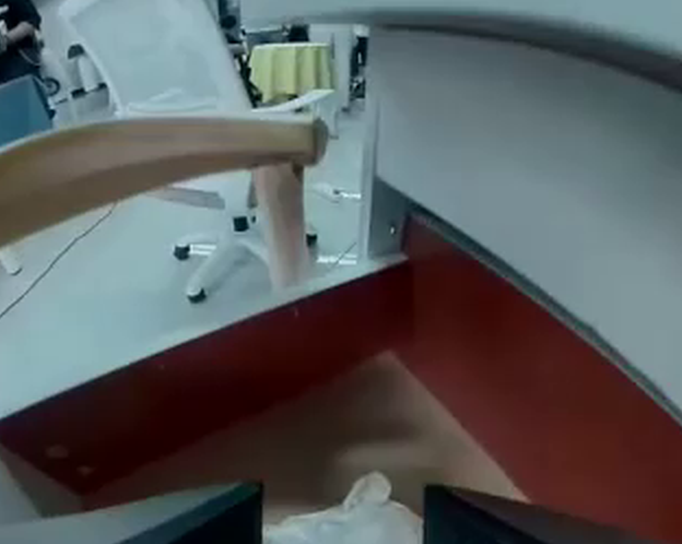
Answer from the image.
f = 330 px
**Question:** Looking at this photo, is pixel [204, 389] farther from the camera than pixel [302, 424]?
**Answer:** No.

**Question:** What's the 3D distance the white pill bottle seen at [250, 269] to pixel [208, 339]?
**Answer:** I don't see the white pill bottle anywhere in the frame.

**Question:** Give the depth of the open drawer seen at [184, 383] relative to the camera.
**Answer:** The z-distance from the camera to the open drawer seen at [184, 383] is 17.1 cm.

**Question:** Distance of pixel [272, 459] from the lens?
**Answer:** Along the camera's viewing axis, pixel [272, 459] is 20.0 cm out.

